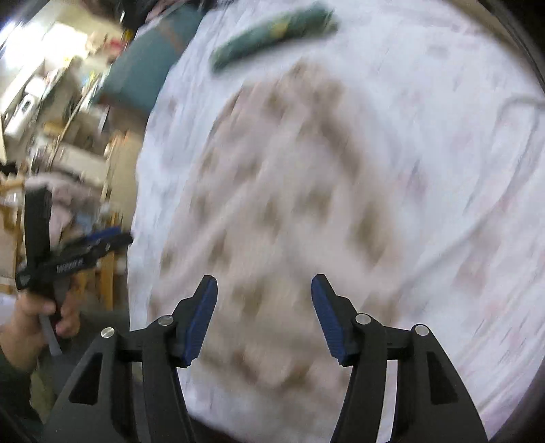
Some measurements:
whats closer to the camera the point at (113, 155) or the point at (333, 128)

the point at (333, 128)

How far back from the lens is the point at (99, 192)? Measure in cm.

~178.0 cm

What's the distance to the point at (382, 93) from the camera position? Measure in cm.

~20.7 cm

Could you figure out which of the point at (390, 314) and the point at (133, 122) is farther away?

the point at (133, 122)

what depth is the point at (342, 104) at
Measure in cm.

~23.6 cm

